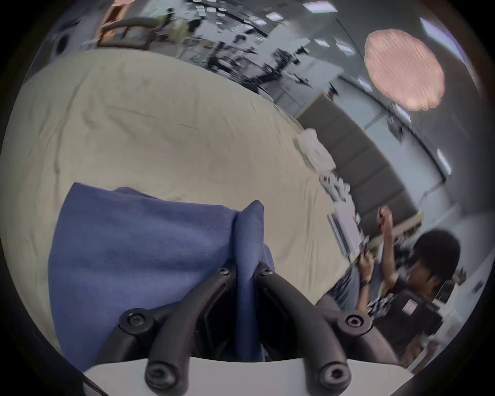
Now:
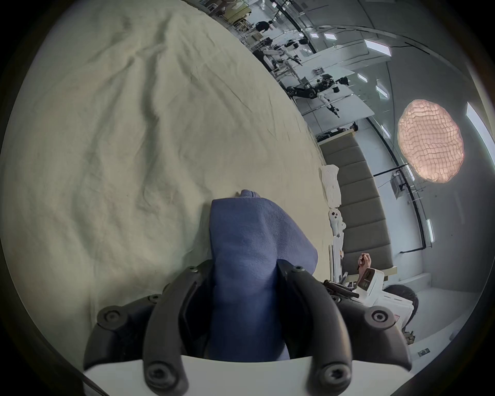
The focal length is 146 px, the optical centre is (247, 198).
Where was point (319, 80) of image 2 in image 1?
[277, 60]
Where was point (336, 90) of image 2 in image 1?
[297, 61]
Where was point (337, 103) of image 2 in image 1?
[303, 74]
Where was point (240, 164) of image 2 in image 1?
[126, 168]
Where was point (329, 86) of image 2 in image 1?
[289, 61]
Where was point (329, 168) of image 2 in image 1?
[305, 134]
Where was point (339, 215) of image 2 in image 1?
[333, 179]
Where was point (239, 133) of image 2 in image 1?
[131, 143]
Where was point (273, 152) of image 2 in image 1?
[186, 141]
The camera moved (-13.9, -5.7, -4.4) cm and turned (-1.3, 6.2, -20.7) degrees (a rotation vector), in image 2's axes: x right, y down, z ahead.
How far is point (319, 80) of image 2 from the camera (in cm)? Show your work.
Match in image 1: (277, 60)
Lens distortion: too large to triangulate
Estimated depth ≈ 195.3 cm
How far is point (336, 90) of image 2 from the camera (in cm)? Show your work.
Match in image 1: (297, 61)
Lens distortion: too large to triangulate
Estimated depth ≈ 173.6 cm
